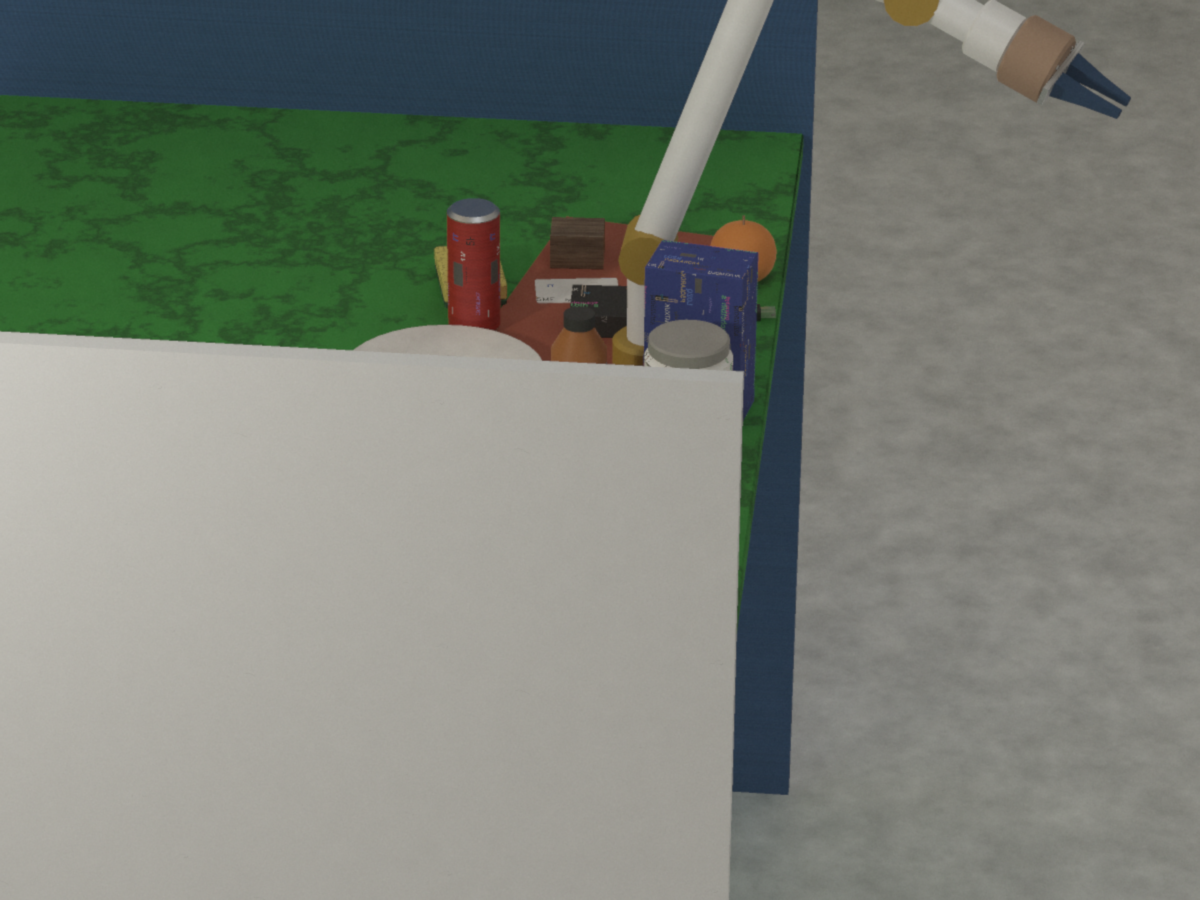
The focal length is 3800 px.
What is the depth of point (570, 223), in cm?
399.0
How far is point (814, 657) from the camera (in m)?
5.010
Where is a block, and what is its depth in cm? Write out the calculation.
Location: (577, 243)
Endpoints: (550, 243), (604, 243)
Span in the image = 604 - 550 = 54 px
Actual span: about 5.6 cm
Distance = focal length * actual span / span in the image = 3800 * 5.6 / 54 = 394.1 cm
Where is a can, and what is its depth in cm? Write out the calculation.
Location: (474, 264)
Endpoints: (473, 198), (474, 326)
Span in the image = sqrt((474 - 473)^2 + (326 - 198)^2) = 128 px
Actual span: about 13.0 cm
Distance = focal length * actual span / span in the image = 3800 * 13.0 / 128 = 385.9 cm
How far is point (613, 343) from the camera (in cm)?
376.6
